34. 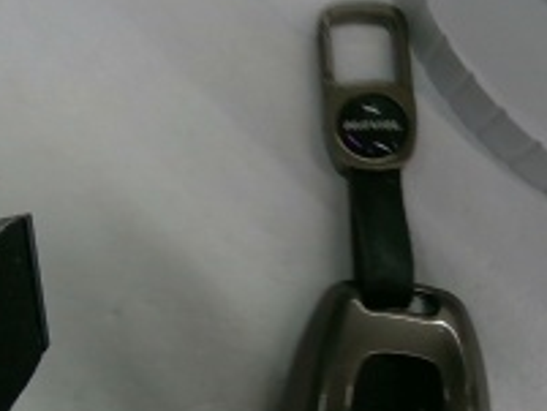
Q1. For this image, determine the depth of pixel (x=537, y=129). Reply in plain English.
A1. Roughly 13.0 centimetres.

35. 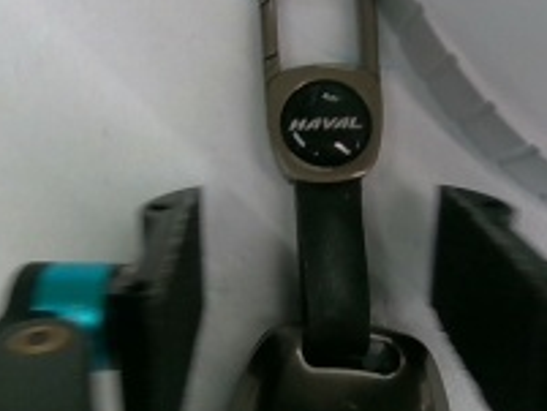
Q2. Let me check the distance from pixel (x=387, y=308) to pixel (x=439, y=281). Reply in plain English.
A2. 2.1 centimetres

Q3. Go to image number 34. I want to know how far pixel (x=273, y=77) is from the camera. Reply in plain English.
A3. About 14.2 centimetres from the camera.

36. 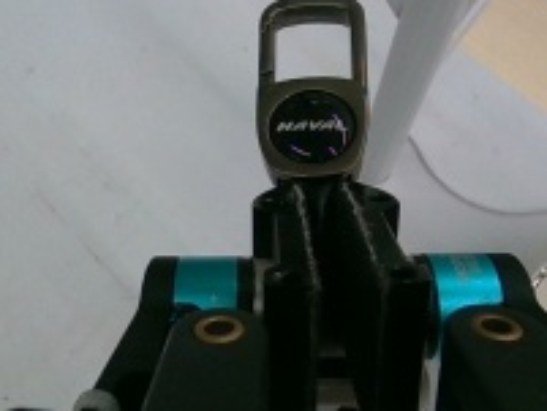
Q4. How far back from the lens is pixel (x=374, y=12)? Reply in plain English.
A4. Maybe 36.8 centimetres.

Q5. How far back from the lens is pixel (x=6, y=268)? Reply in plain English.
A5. 31.3 centimetres from the camera.

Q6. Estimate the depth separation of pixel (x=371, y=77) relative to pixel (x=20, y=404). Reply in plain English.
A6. Roughly 6.0 centimetres farther from the camera.

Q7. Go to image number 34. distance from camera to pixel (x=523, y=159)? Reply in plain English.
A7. Close to 13.6 centimetres.

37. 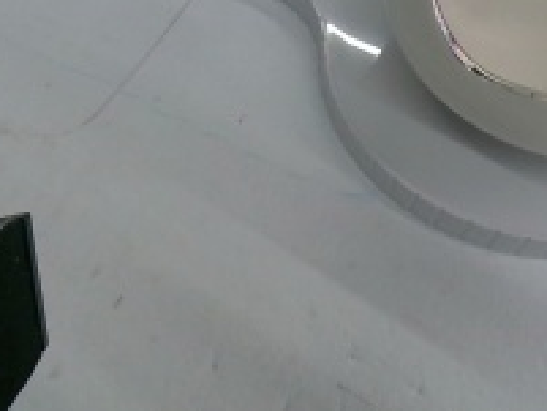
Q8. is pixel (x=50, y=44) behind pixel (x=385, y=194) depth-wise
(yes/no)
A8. yes

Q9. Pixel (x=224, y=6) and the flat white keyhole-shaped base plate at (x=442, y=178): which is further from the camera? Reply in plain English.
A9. Farther: pixel (x=224, y=6)

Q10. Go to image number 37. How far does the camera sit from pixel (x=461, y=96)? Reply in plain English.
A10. Estimated at 18.6 centimetres.

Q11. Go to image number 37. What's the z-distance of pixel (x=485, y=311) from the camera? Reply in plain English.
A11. That's 20.9 centimetres.

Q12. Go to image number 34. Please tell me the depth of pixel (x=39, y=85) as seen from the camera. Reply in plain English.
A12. Pixel (x=39, y=85) sits about 13.8 centimetres away.

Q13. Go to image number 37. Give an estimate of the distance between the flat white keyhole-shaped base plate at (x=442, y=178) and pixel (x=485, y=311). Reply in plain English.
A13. I get 5.0 centimetres.

